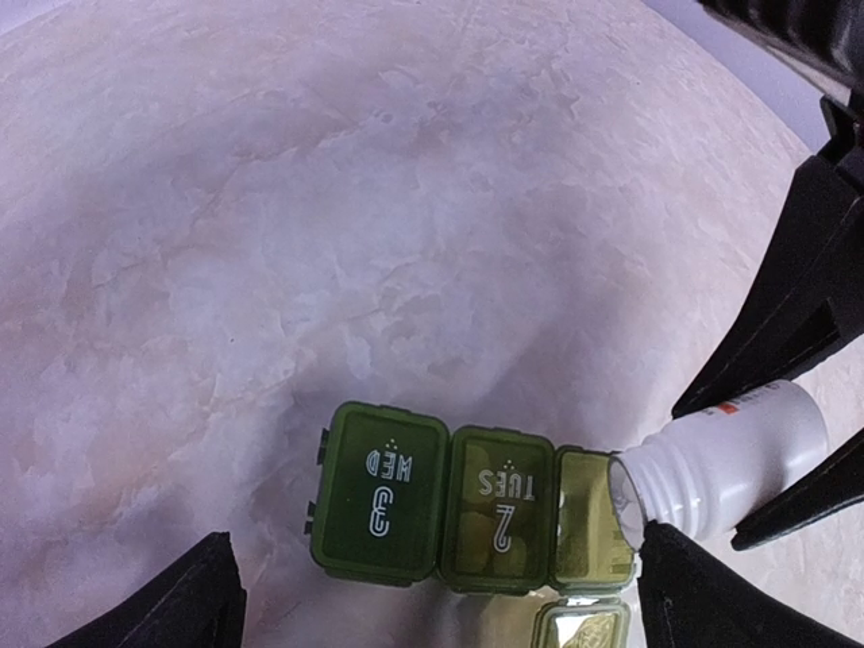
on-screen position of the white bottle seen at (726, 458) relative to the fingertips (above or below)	Above
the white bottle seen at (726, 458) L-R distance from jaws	Right: 6.4 cm
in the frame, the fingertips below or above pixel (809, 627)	Above
